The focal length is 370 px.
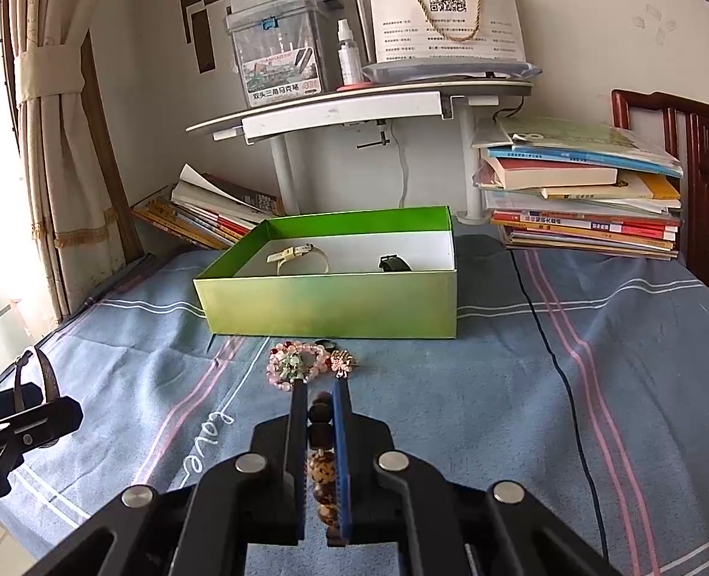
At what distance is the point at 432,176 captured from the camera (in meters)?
0.693

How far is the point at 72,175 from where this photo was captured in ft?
1.532

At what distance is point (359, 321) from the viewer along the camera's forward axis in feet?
1.187

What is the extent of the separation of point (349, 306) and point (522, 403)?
18.1 cm

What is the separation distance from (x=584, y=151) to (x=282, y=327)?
43.0 cm

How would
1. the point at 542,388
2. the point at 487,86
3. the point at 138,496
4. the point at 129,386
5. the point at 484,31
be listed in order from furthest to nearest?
the point at 484,31 > the point at 487,86 > the point at 129,386 > the point at 542,388 > the point at 138,496

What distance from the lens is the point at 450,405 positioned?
278mm

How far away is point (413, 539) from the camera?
5.0 centimetres

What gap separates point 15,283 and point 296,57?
67.1cm

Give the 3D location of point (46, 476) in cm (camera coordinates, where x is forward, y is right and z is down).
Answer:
(21.9, -27.7, 17.3)

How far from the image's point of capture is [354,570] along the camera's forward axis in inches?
6.58

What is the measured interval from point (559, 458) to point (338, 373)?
20.1 centimetres

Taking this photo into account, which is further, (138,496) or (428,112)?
(428,112)

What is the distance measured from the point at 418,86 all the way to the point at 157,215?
547 millimetres

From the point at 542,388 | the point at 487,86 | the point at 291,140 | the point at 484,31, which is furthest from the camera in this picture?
the point at 291,140

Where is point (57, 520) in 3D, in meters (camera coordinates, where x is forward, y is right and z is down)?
(0.181, -0.232, 0.187)

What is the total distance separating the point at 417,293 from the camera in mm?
334

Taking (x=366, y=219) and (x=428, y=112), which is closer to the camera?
(x=428, y=112)

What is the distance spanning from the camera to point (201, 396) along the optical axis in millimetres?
319

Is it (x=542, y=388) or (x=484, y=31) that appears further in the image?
(x=484, y=31)

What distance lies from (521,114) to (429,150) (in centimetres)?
19.4

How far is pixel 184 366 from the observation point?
0.362 meters

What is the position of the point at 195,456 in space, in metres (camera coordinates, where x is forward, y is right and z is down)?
(0.253, -0.124, 0.133)
